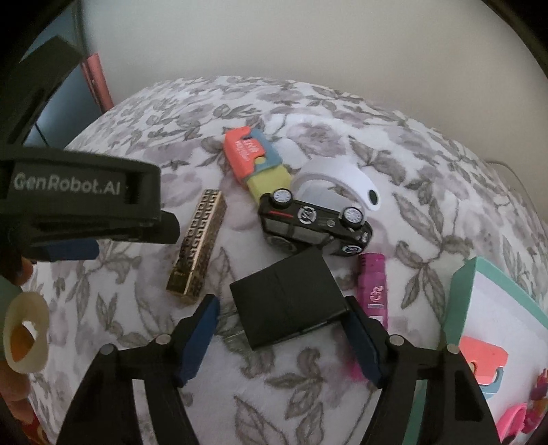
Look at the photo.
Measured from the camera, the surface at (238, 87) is 31.8 cm away.
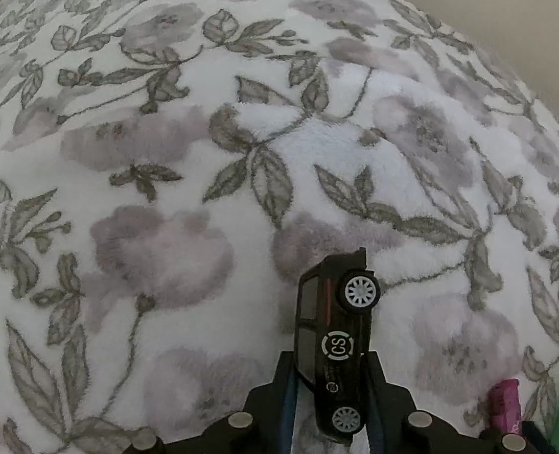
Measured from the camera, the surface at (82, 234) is 12.7 cm away.
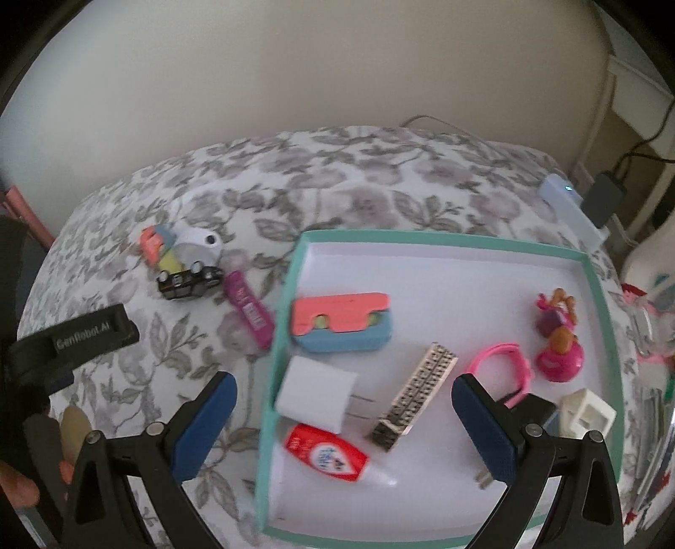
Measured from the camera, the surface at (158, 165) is 40.7 cm away.
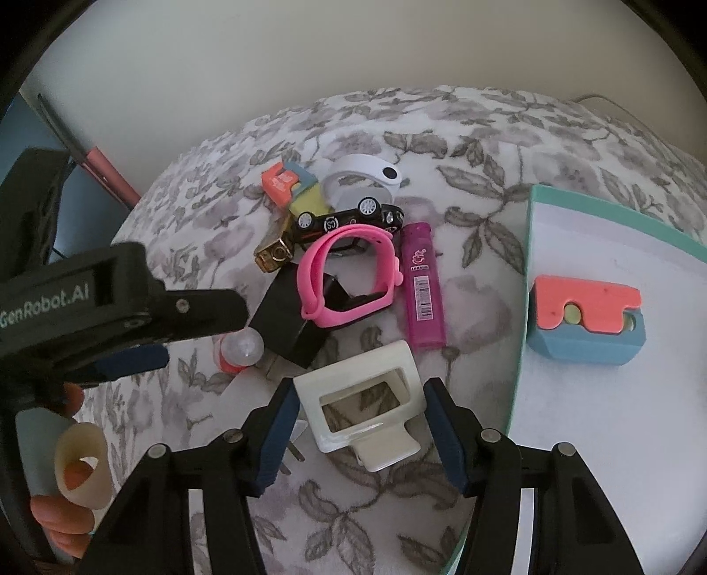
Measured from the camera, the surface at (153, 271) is 28.3 cm away.
